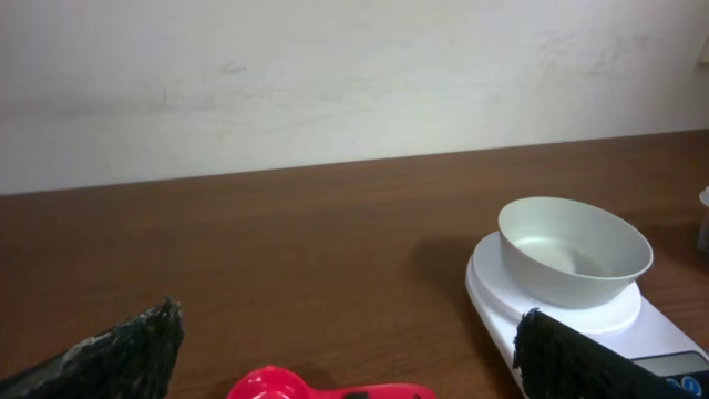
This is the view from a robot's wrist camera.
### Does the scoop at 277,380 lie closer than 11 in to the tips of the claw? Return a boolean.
True

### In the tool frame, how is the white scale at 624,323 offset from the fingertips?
8.7 in right, then 5.7 in down, then 5.8 in forward

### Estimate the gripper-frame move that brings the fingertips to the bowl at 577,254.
8.6 in right, then 5.1 in down, then 8.8 in forward

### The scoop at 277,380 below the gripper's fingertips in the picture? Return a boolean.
True

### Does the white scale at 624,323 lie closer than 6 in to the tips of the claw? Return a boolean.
False

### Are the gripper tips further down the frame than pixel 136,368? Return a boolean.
False

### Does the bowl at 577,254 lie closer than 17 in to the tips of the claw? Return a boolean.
True

